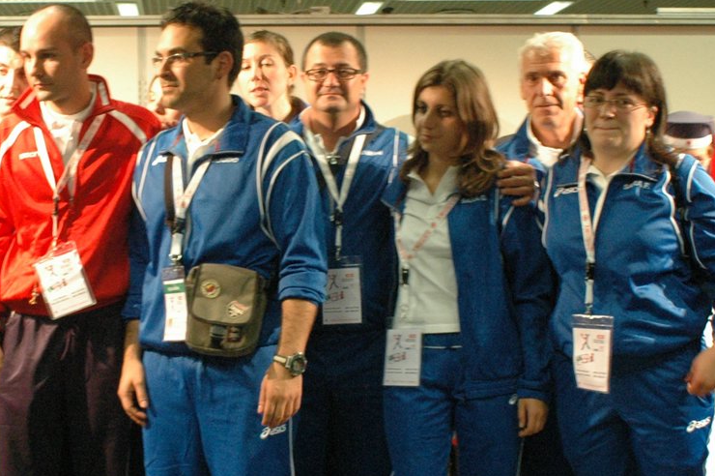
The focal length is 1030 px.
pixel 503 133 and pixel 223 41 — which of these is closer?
pixel 223 41

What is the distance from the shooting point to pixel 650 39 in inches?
214

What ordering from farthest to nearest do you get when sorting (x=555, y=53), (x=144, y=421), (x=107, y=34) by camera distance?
(x=107, y=34) → (x=555, y=53) → (x=144, y=421)

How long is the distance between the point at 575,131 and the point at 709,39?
2.50m

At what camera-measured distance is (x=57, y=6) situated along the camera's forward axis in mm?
2586

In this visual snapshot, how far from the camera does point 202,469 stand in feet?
8.25

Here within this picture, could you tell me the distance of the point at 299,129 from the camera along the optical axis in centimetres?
295

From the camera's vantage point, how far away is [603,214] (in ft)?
8.68

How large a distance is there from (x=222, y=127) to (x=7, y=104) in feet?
3.48

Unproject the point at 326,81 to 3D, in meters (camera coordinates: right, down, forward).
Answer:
(-0.09, -0.43, 2.87)

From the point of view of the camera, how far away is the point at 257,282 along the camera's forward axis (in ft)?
8.04

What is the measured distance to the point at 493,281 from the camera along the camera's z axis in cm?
268

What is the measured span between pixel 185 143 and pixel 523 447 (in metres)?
1.26

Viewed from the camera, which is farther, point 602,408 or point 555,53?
point 555,53

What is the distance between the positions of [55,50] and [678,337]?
168 centimetres

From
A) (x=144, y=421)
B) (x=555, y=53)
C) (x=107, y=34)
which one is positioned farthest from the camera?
(x=107, y=34)

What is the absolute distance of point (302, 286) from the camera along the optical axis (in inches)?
96.7

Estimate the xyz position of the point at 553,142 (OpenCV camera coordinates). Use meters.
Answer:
(0.58, -0.29, 3.25)

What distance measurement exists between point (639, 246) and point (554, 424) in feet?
1.94

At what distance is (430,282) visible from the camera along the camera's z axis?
8.80 feet

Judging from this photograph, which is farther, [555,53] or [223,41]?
[555,53]

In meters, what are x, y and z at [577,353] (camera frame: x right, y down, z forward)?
(0.53, 0.28, 2.64)

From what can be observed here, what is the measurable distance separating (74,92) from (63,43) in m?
0.13
